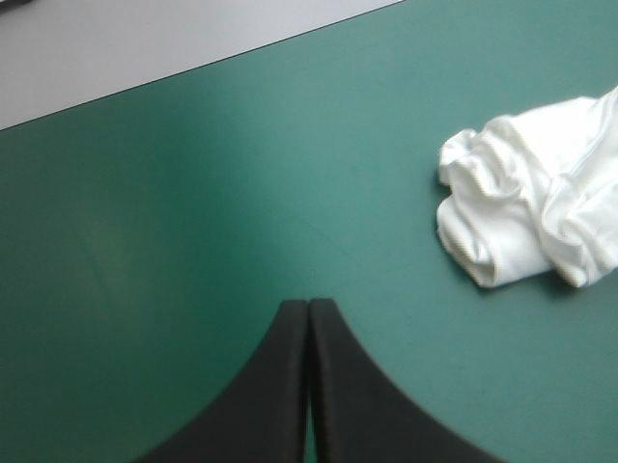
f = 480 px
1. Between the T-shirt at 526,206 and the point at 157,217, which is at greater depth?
point at 157,217
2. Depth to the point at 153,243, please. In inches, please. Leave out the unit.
18.5
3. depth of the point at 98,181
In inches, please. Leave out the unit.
19.8
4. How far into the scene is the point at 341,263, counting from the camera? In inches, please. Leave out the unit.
17.5
